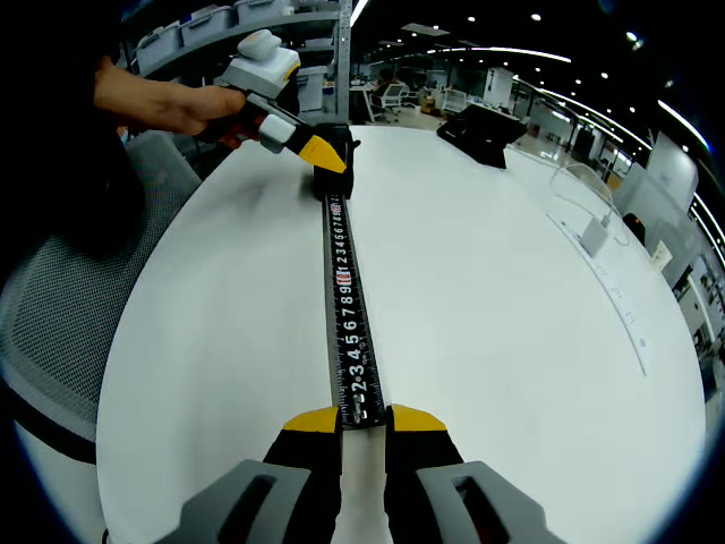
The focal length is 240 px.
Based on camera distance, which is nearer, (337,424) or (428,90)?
(337,424)

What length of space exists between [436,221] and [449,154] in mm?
281

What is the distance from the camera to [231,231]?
0.744 ft

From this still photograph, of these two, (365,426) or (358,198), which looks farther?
(358,198)

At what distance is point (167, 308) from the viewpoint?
160 millimetres

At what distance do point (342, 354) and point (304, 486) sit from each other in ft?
0.290

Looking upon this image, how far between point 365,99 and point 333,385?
421.7cm

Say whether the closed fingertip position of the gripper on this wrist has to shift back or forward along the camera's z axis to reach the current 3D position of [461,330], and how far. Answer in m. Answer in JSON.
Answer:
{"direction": "forward", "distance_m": 0.039}

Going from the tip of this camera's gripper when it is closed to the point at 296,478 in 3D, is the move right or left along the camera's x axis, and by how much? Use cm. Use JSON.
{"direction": "left", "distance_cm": 2.3}

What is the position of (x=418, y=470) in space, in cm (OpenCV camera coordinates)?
(1.6, 5.4, 5.5)

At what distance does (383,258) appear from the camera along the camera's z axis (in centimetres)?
20.6

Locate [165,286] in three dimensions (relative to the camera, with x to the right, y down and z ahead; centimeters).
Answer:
(-19.4, -0.2, 17.5)

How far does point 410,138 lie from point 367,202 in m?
0.341

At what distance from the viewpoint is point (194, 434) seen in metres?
0.103

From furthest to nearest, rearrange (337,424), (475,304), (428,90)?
(428,90)
(475,304)
(337,424)

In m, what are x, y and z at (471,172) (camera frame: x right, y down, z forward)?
(0.191, -0.208, 0.366)

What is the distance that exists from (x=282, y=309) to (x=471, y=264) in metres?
0.170

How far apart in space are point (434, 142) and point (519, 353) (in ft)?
1.683

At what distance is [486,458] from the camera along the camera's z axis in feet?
0.349

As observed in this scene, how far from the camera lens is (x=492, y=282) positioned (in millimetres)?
197

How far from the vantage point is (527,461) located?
0.100 m

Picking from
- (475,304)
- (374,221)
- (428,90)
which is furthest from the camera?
(428,90)

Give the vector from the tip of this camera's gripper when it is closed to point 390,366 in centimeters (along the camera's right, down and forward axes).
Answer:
(1.2, -1.2, 2.1)

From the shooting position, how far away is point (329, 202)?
0.244 meters

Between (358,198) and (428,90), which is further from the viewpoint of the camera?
(428,90)

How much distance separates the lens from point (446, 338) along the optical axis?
0.161 meters

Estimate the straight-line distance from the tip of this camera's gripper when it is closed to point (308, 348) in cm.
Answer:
5.3
